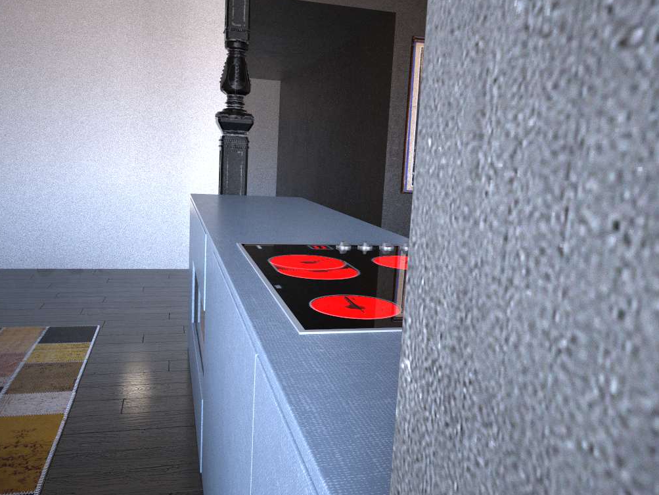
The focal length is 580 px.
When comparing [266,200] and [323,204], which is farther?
[323,204]

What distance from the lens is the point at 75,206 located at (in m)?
4.94

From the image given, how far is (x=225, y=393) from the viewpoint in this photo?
1150 millimetres

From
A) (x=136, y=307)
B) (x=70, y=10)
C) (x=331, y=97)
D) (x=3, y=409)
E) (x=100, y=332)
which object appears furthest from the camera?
(x=331, y=97)

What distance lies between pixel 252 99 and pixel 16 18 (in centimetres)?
645

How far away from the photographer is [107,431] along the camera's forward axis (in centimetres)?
221

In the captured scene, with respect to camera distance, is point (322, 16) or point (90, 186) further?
point (322, 16)

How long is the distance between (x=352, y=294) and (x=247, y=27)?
2.61 metres

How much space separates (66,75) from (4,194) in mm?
1096

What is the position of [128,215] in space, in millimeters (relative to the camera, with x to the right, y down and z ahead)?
(-1747, -280, 5063)

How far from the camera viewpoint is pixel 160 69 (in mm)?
4936

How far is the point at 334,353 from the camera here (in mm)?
710

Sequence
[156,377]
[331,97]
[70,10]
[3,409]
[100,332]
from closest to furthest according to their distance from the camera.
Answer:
[3,409] → [156,377] → [100,332] → [70,10] → [331,97]

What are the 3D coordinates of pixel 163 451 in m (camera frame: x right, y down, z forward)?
(-0.60, 0.73, 2.09)

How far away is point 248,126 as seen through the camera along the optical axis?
3.29m

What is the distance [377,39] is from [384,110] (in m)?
0.80

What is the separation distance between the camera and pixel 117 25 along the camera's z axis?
15.7 ft

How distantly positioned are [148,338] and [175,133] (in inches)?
91.7

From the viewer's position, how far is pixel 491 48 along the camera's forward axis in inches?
7.5

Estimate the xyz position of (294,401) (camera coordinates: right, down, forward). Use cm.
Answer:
(-3, 15, 57)

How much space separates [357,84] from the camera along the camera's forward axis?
6.48 meters

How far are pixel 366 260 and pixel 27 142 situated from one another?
14.3 feet

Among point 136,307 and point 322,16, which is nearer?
point 136,307
